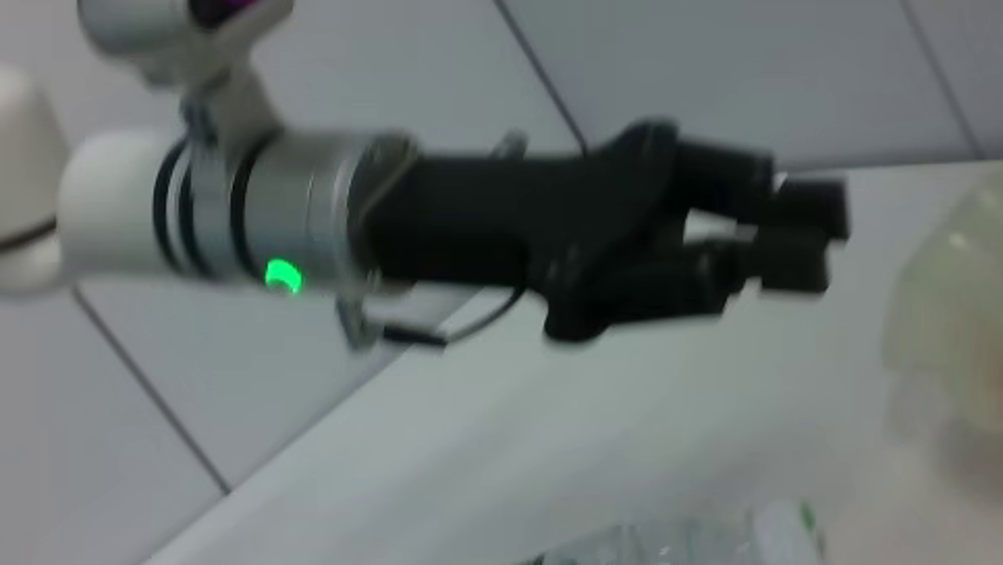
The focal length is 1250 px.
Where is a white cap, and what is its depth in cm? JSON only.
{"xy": [790, 545], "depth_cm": 43.3}
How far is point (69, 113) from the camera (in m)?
0.875
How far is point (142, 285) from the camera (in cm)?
90.1
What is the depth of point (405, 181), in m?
0.421
